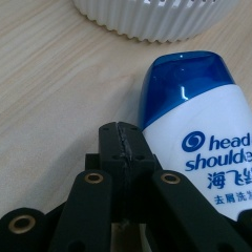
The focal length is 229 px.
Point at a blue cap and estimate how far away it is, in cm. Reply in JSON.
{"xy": [185, 79], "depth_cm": 10.4}
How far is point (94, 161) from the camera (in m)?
0.09
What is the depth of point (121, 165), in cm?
7.6
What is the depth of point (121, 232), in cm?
8.9
